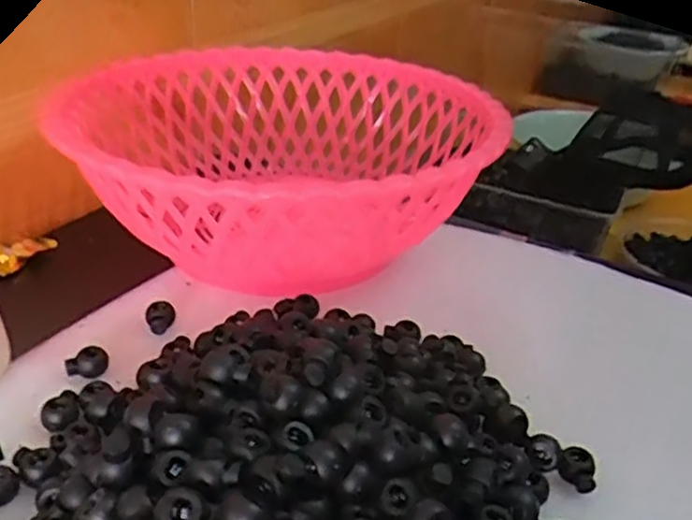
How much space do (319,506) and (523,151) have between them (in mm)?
1015

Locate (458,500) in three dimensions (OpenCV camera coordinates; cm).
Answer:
(4.6, 9.9, 29.3)

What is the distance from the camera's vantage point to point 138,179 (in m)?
0.386

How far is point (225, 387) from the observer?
1.000 ft

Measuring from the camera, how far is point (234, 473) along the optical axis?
0.864 ft

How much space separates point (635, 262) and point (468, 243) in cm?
60.1

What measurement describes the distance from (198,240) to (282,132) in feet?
0.814

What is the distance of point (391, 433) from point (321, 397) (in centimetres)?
3.4

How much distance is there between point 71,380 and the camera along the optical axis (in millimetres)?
379

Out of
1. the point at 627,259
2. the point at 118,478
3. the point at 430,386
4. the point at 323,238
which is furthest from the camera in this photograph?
the point at 627,259

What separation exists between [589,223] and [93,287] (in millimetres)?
635

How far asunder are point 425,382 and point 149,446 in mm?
137

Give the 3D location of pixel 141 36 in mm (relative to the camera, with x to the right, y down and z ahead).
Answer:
(-169, -185, 588)

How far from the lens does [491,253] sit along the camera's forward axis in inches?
22.29

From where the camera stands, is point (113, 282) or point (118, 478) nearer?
point (118, 478)

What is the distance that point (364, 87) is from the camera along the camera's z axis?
617 millimetres

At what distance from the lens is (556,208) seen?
920 millimetres

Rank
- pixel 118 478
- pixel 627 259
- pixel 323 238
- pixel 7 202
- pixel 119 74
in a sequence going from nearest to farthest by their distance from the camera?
pixel 118 478, pixel 323 238, pixel 7 202, pixel 119 74, pixel 627 259

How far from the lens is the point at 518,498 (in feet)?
0.985

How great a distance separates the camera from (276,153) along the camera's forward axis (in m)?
0.629

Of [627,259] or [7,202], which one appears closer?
[7,202]

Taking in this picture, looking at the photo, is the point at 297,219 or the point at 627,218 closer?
the point at 297,219

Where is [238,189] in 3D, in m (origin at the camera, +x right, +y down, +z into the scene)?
(-0.054, -0.036, 0.361)
